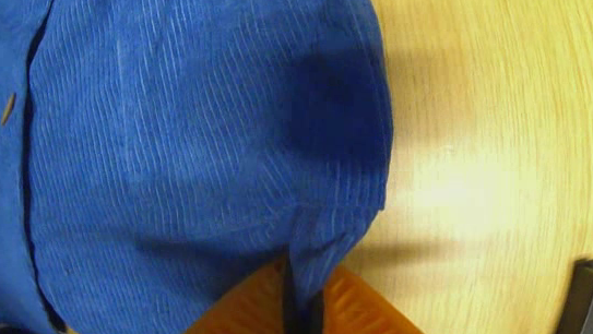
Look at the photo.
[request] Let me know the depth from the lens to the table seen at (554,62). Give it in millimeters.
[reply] It's 124 mm away.
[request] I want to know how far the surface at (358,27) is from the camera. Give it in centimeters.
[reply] I'd estimate 12.5 cm.
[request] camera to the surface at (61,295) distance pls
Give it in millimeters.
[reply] Around 144 mm.
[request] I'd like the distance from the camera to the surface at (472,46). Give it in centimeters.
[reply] Roughly 13.0 cm.
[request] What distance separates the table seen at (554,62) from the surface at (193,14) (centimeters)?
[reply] Looks like 17.0 cm.
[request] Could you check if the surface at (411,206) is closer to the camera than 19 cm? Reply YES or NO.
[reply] YES
